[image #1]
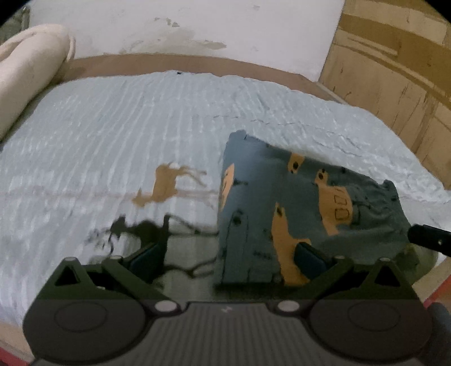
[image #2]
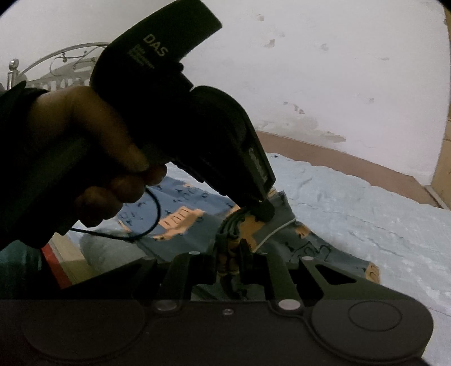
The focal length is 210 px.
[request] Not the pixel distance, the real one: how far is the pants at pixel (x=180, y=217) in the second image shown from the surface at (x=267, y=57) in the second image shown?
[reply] 145.8 centimeters
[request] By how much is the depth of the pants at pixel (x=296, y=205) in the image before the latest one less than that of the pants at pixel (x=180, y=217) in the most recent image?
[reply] 12.3 centimeters
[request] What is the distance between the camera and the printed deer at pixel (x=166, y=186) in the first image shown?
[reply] 21.3 centimeters
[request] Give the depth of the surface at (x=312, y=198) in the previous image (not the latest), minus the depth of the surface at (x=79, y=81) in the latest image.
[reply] -83.1 centimeters
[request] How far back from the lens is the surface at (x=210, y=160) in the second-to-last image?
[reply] 25.8 centimeters
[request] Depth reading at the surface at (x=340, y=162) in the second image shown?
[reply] 98.6 centimeters
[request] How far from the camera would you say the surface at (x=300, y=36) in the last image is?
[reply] 110.6 centimeters
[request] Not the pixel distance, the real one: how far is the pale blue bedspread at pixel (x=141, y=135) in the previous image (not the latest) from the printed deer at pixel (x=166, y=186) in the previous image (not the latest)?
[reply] 12.1 centimeters
